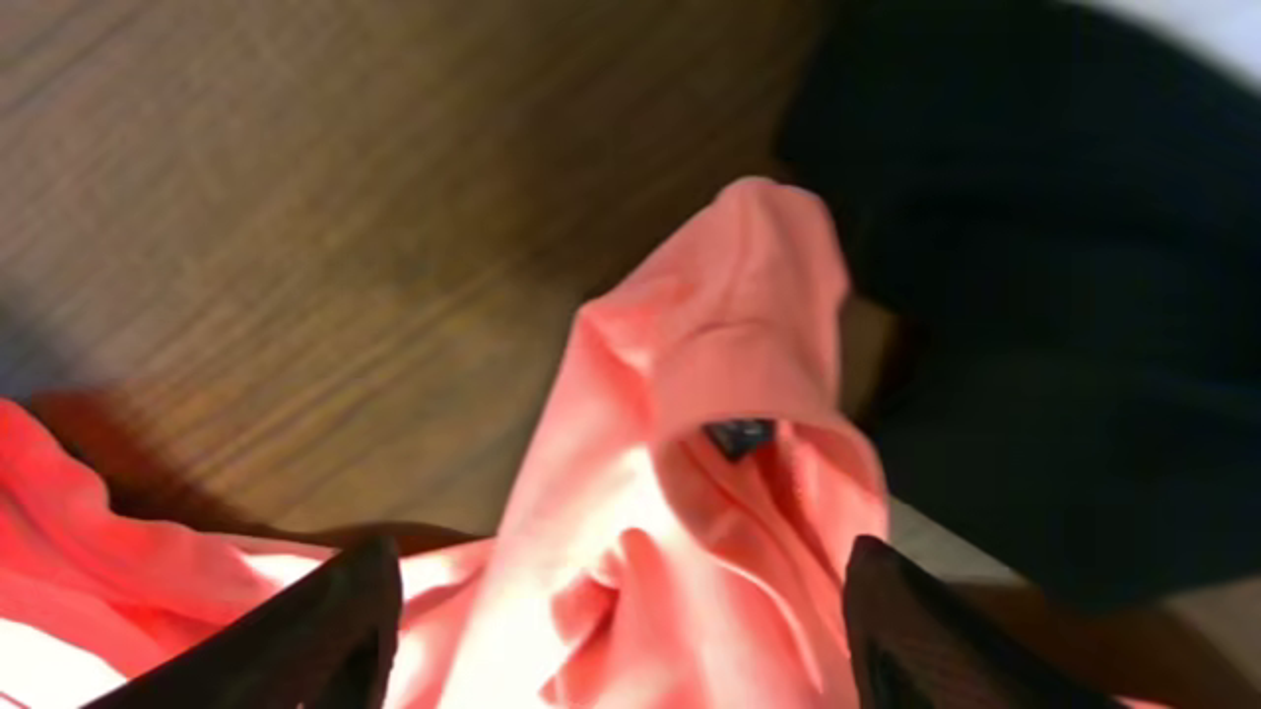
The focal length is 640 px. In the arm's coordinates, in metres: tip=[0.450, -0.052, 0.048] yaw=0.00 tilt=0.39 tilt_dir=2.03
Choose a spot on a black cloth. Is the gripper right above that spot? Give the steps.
Black cloth: pixel (1110, 258)
Where the gripper would land: (659, 499)
Offset right in the picture ≈ 0.086 m
Offset up in the picture ≈ 0.050 m
Picture right, in the arm's axes = (cos(yaw), sin(yaw)) = (cos(0.00), sin(0.00)) = (1.000, 0.000)
Picture up, in the arm's axes = (-sin(yaw), cos(yaw)) = (0.000, 1.000)
Move = offset right × picture right + offset up × picture up = 0.086 × (1.000, 0.000) + 0.050 × (0.000, 1.000) = (0.086, 0.050) m
Goal = tip + move = (0.450, -0.052) + (0.086, 0.050) = (0.536, -0.002) m
Distance to move = √(0.086² + 0.050²) = 0.099 m
Lined up (within 0.02 m)? 0.099 ≥ 0.02, so no
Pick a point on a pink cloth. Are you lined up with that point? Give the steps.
Pink cloth: pixel (645, 597)
Where the gripper would land: (659, 499)
Offset right in the picture ≈ -0.003 m
Offset up in the picture ≈ -0.023 m
Picture right, in the arm's axes = (cos(yaw), sin(yaw)) = (cos(0.00), sin(0.00)) = (1.000, 0.000)
Picture up, in the arm's axes = (-sin(yaw), cos(yaw)) = (0.000, 1.000)
Move = offset right × picture right + offset up × picture up = -0.003 × (1.000, 0.000) + (-0.023) × (0.000, 1.000) = (-0.003, -0.023) m
Goal = tip + move = (0.450, -0.052) + (-0.003, -0.023) = (0.447, -0.075) m
Distance to move = √((-0.003)² + (-0.023)²) = 0.023 m
Lined up (within 0.02 m)? 0.023 ≥ 0.02, so no
